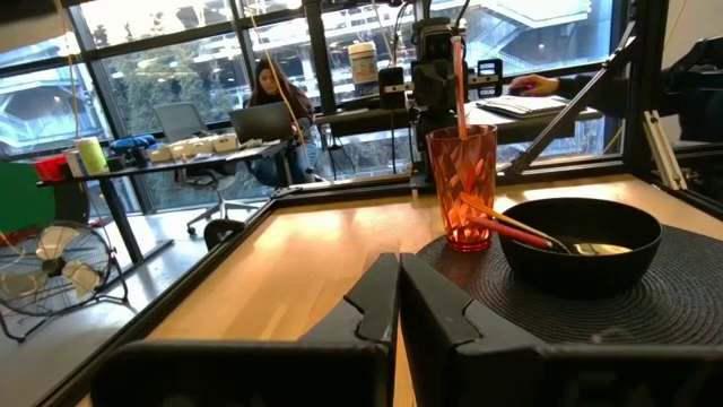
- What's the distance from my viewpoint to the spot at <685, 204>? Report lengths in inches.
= 21.8
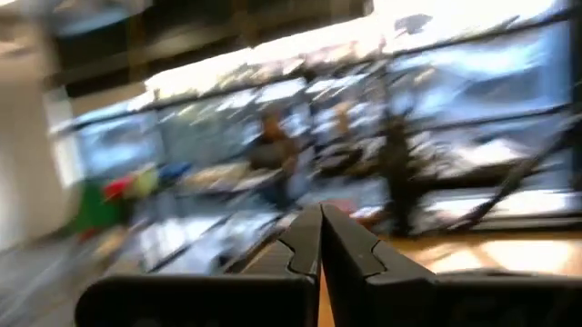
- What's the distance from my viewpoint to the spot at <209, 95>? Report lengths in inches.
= 135.3
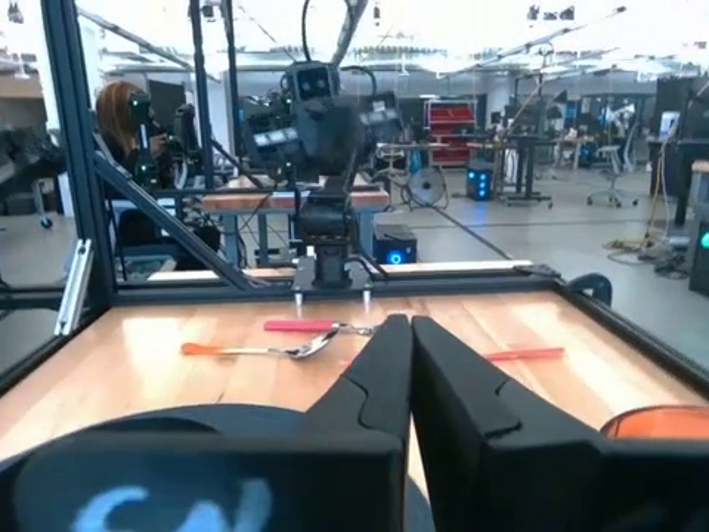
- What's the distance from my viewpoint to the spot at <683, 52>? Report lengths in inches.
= 183.4
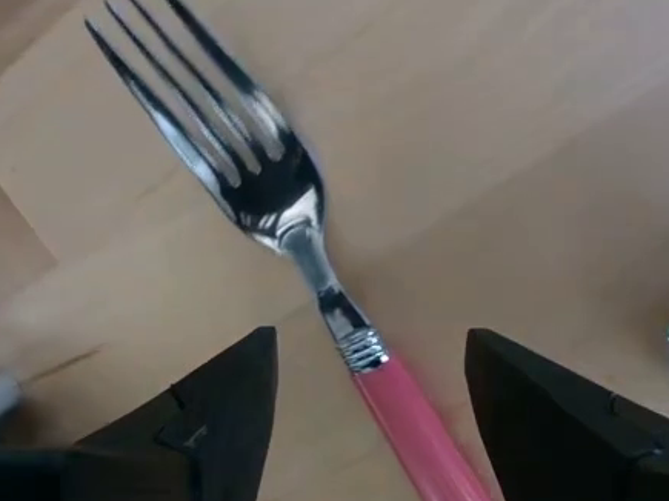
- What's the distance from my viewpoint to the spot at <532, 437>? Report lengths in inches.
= 2.8
